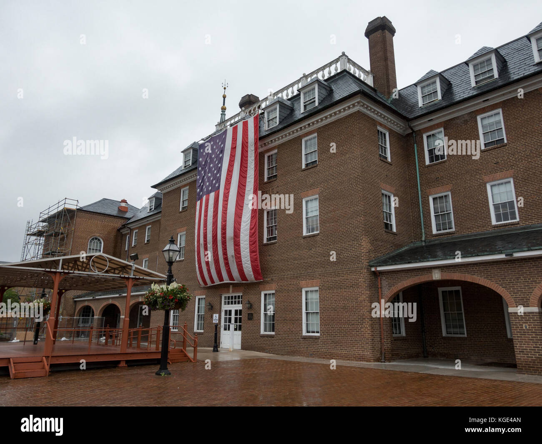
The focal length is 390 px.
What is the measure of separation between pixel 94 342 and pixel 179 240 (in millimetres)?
8042

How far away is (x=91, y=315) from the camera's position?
37250 mm

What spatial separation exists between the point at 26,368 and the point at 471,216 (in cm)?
1761

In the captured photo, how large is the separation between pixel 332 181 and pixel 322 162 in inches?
47.4

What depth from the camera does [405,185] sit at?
19.2 meters

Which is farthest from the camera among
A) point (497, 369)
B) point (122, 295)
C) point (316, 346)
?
point (122, 295)

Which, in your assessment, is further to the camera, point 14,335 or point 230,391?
point 14,335

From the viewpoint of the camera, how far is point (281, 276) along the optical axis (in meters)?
19.0

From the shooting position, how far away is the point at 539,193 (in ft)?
48.8

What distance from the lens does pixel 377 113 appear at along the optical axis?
18016 millimetres

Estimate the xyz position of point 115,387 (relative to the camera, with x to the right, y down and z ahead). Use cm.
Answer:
(-403, 428, 1016)

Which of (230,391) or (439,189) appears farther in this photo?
(439,189)

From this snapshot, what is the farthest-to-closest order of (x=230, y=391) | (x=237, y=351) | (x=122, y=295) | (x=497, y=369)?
(x=122, y=295)
(x=237, y=351)
(x=497, y=369)
(x=230, y=391)

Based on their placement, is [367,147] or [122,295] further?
[122,295]

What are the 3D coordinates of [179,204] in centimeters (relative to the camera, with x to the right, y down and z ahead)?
(-630, -121, 2709)

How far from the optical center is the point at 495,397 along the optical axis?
326 inches

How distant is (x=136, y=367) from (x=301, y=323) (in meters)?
7.08

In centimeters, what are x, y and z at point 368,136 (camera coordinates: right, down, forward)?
(433, -378, 1741)

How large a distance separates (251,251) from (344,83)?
9.53m

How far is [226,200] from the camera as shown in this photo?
20812 mm

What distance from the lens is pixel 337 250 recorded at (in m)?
16.7

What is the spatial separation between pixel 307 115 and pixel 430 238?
812 centimetres

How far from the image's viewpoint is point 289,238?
19078 millimetres
